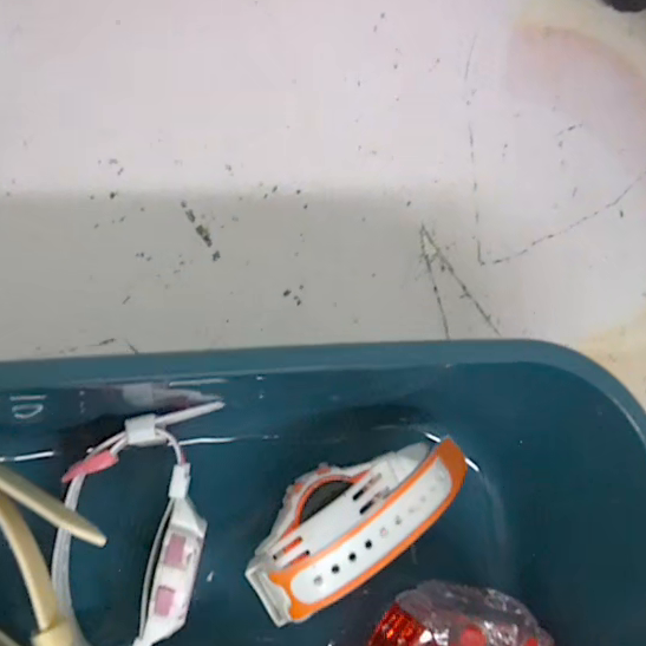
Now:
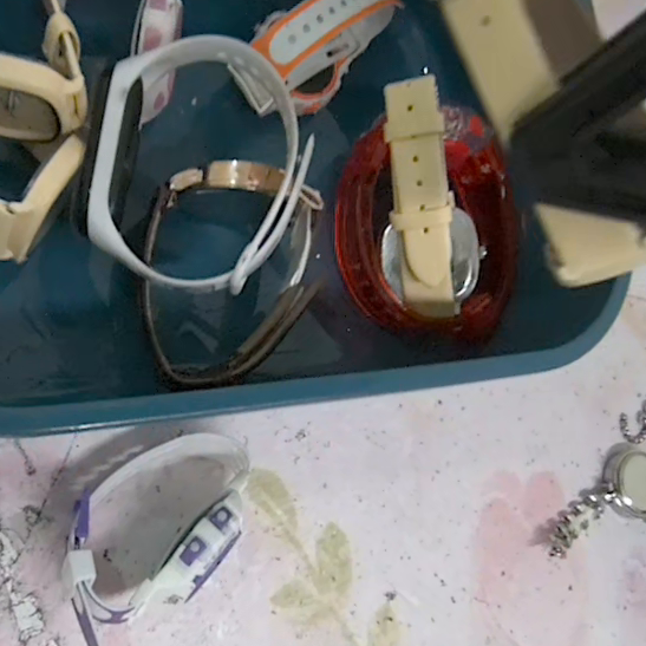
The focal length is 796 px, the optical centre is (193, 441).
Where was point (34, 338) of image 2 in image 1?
out of view
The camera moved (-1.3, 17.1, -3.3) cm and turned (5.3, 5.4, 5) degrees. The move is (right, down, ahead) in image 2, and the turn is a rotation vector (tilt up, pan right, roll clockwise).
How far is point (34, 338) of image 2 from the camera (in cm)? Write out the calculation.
Same point in image 1: out of view, so can't triangulate
Depth by eye ≈ 24.0 cm
